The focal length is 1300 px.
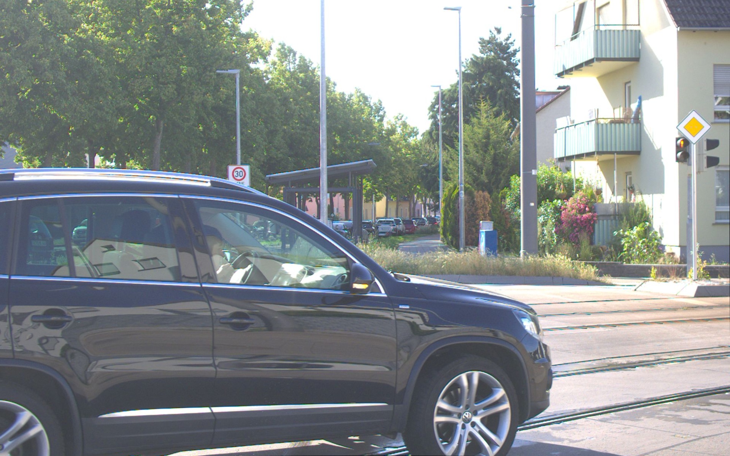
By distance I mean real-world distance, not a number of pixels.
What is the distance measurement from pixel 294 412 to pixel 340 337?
17.9 inches

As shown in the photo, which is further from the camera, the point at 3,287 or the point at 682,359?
the point at 682,359

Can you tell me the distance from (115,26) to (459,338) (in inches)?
1926

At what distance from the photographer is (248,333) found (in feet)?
21.3

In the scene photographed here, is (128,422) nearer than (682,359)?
Yes

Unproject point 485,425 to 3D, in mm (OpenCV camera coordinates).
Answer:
(676, 1106, 7168)

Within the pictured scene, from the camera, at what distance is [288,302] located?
6.68m

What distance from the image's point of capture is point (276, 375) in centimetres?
659

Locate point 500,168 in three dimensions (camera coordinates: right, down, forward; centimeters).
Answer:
(814, -320, 7659)

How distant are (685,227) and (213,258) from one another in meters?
29.4

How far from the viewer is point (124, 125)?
51787 millimetres

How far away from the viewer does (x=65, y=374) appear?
606 centimetres

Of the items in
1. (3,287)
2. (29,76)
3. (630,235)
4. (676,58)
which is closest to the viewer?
(3,287)

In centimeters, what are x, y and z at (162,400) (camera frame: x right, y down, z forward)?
(-97, 85, 631)

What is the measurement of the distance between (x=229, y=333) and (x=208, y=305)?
0.17 metres

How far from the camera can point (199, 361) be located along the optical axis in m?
6.44

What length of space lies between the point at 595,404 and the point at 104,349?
486 centimetres

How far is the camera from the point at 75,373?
6081mm

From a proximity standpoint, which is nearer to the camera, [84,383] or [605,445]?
[84,383]

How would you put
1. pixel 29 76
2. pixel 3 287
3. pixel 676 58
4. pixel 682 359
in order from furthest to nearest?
pixel 29 76, pixel 676 58, pixel 682 359, pixel 3 287

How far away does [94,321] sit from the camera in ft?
20.3

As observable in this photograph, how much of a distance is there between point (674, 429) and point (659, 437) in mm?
488

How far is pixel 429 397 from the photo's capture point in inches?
287
